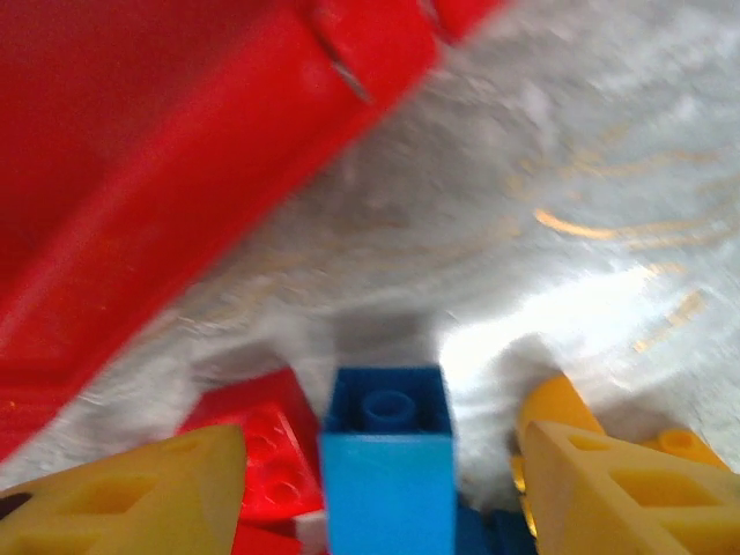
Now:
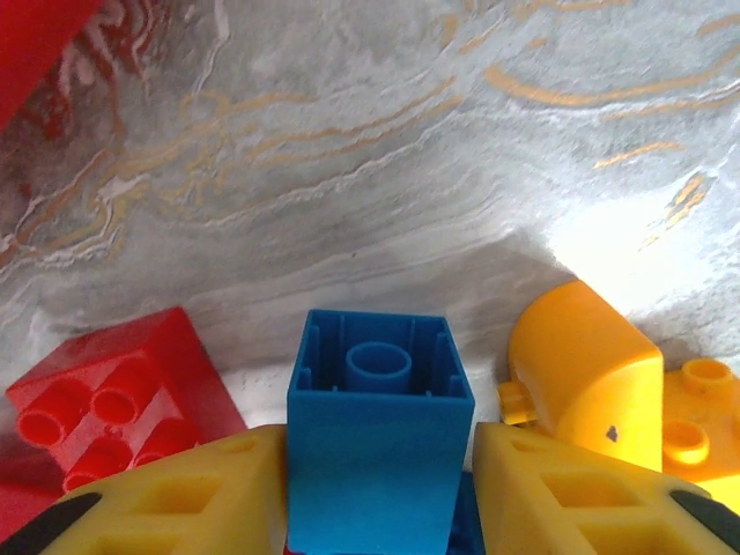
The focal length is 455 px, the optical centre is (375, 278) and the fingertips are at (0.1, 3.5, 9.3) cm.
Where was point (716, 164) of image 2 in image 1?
[711, 284]
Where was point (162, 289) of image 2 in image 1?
[280, 354]
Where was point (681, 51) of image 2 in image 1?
[681, 204]
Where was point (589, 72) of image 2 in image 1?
[612, 215]
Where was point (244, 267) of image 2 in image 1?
[343, 341]
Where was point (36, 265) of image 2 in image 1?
[189, 331]
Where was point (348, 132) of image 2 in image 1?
[432, 249]
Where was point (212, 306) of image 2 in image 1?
[315, 369]
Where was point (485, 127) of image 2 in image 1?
[534, 250]
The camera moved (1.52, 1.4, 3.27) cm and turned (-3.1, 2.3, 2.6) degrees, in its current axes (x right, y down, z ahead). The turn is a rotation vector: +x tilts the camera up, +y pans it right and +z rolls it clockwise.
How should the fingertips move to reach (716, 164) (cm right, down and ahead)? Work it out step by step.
In image 1: (711, 284)
Lens distortion: small
Corrected for the turn = (711, 284) rotated by (3.1, -2.3, -2.6) degrees = (683, 245)
Parallax in y = 245 - 164 = 81 px
Pixels from centre = 245 - 278 = -33 px
Depth = (focal length × move down - pixels from centre × move ahead) / parallax = (455 × 1.4 - (-33) × 3.27) / 81 = (637 - (-107.91)) / 81 = 744.91 / 81 = 9.2 cm
Right of the camera = (x - centre x) × depth / focal length = (716 - 375) × 9.2 / 455 = 6.9 cm
Down from the camera = (y - centre y) × depth / focal length = (164 - 278) × 9.2 / 455 = -2.3 cm
Offset = (right, down, depth) - fingertips = (6.9, -2.3, 9.2) - (0.1, 3.5, 9.3) = (6.8, -5.8, -0.1) cm
Would closing now pinch that exact spot? no
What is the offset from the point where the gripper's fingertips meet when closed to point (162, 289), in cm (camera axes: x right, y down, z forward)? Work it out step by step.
In image 1: (280, 354)
Lens distortion: small
Corrected for the turn = (280, 354) rotated by (3.1, -2.3, -2.6) degrees = (265, 334)
Parallax in x = 265 - 162 = 103 px
Pixels from centre = 265 - 375 = -110 px
Depth = (focal length × move right - pixels from centre × move ahead) / parallax = (455 × 1.52 - (-110) × 3.27) / 103 = (691.6 - (-359.7)) / 103 = 1051.3 / 103 = 10.2 cm
Right of the camera = (x - centre x) × depth / focal length = (162 - 375) × 10.2 / 455 = -4.8 cm
Down from the camera = (y - centre y) × depth / focal length = (289 - 278) × 10.2 / 455 = 0.2 cm
Offset = (right, down, depth) - fingertips = (-4.8, 0.2, 10.2) - (0.1, 3.5, 9.3) = (-4.9, -3.3, 0.9) cm
Would closing now pinch that exact spot? no
